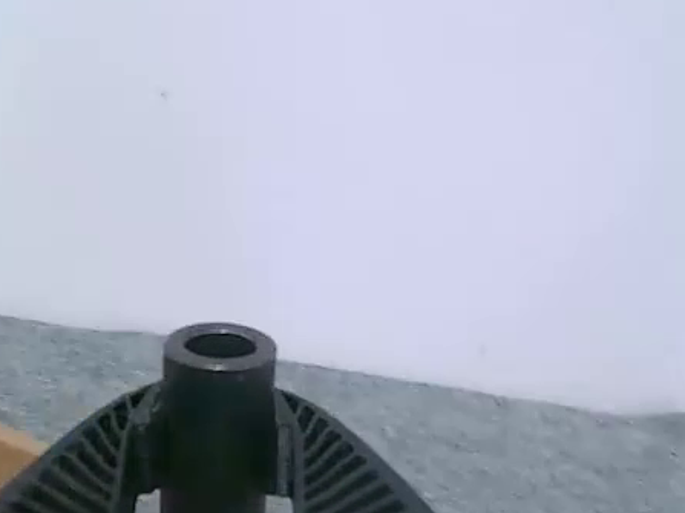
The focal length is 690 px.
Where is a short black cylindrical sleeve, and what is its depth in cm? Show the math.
Position in the image: (218, 480)
Opposite edges: (163, 440), (275, 440)
Span in the image = 275 − 163 = 112 px
Real span ≈ 1.9 cm
Depth = focal length × real span / span in the image = 690 × 1.9 / 112 = 11.7 cm
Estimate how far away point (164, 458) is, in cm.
12.0
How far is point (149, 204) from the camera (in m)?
0.386
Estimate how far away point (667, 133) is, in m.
0.408
